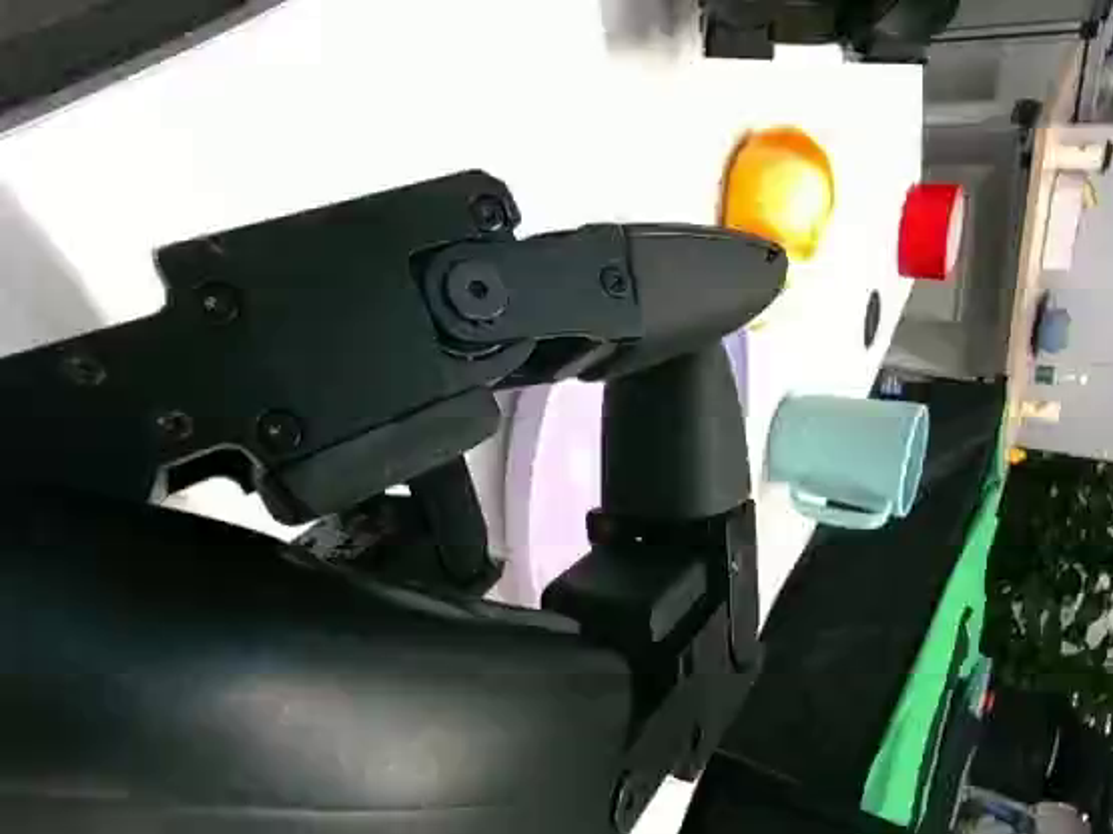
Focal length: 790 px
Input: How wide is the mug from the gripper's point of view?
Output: 10.9 centimetres
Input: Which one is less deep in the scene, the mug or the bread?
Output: the bread
